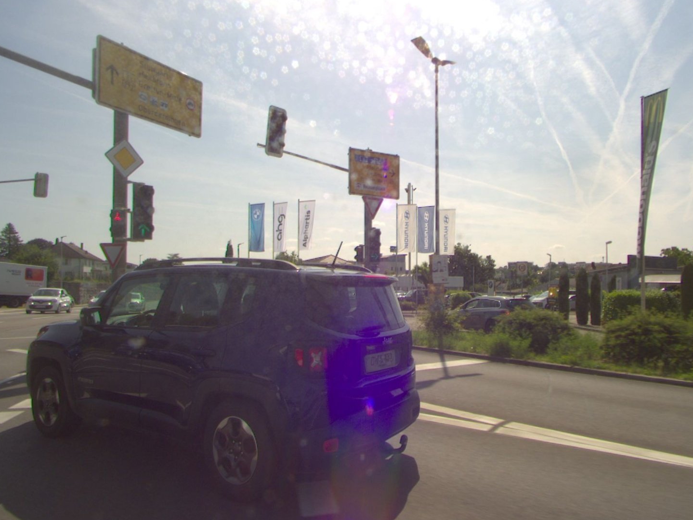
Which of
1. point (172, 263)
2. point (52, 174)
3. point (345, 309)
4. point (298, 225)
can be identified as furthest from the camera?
point (298, 225)

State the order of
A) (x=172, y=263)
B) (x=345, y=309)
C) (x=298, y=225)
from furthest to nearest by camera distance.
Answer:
(x=298, y=225) > (x=172, y=263) > (x=345, y=309)

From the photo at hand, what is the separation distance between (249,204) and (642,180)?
27.3 metres

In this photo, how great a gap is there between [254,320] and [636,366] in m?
7.87

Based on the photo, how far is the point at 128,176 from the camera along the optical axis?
33.7 ft

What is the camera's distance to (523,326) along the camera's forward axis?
1104 centimetres

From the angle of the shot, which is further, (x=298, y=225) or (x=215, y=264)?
(x=298, y=225)

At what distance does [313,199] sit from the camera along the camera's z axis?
35602 mm

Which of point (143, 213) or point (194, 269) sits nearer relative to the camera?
point (194, 269)

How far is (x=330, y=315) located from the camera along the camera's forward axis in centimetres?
302

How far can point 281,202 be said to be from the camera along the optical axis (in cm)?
3635

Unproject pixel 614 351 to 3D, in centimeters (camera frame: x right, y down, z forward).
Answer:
(523, 171, 889)

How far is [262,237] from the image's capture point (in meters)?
36.9

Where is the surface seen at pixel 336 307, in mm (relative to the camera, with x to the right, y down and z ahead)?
(-64, 295, 3045)

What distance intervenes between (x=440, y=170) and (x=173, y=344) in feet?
40.5

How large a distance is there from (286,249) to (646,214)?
2439 cm

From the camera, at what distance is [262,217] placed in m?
37.0

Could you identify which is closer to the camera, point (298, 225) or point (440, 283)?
point (440, 283)

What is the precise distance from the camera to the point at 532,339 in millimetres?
10409

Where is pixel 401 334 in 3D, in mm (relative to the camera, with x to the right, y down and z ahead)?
(378, 490, 3199)

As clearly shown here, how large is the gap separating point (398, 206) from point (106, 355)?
34.0m

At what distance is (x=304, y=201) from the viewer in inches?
1418

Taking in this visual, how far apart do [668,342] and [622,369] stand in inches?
40.4
